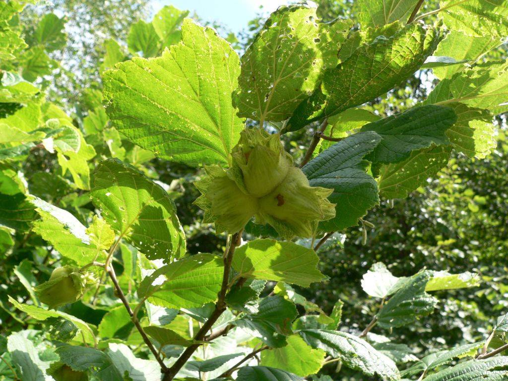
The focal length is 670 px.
Q: What's the grasp width for the frilled husk leaf near (296, 206)?
A: Roughly 29 mm.
Q: Please tell me the depth of the hazel nut in leafy bract near (262, 190) as seen from the camera.
A: Roughly 277 mm.
Q: To pick up the hazel nut in leafy bract near (262, 190), how wide is it across?
A: Roughly 55 mm.
Q: Width across the small unripe nut near (62, 287), please.
A: Roughly 18 mm.
Q: Which has the lower depth value, the frilled husk leaf near (296, 206) or the branch near (134, 317)?
A: The frilled husk leaf.
